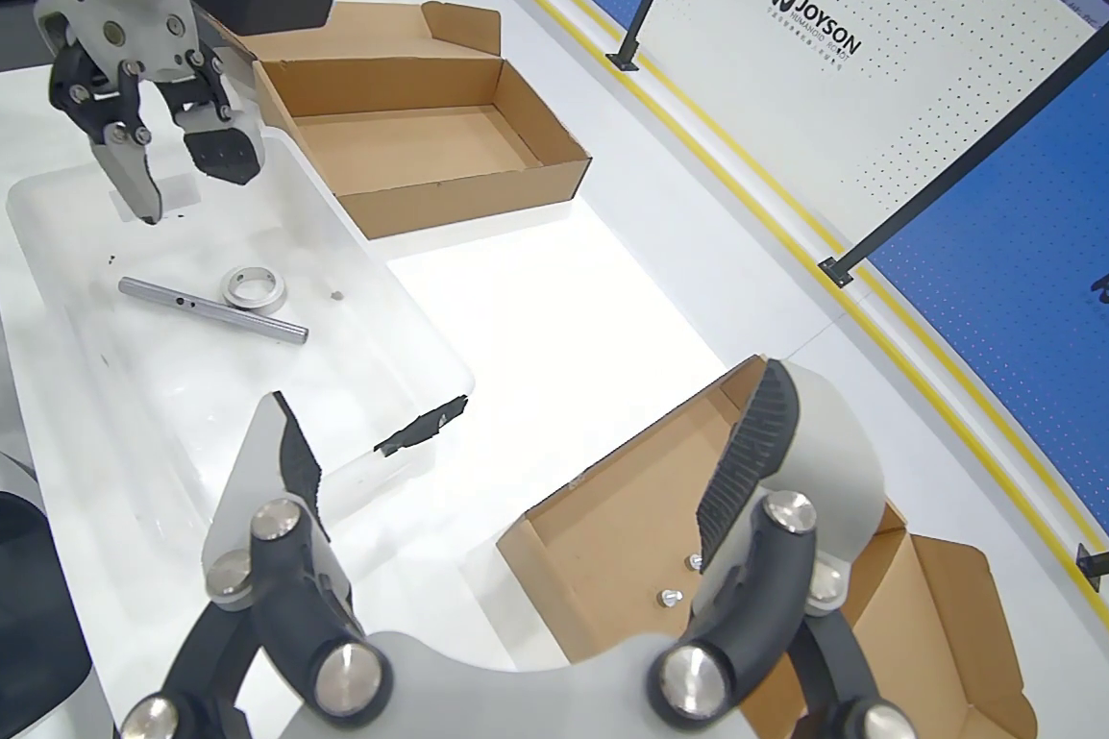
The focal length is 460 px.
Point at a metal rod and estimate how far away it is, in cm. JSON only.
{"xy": [200, 307], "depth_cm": 37.4}
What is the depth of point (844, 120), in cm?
163.2
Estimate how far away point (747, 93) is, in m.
1.82
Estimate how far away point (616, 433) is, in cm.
44.4
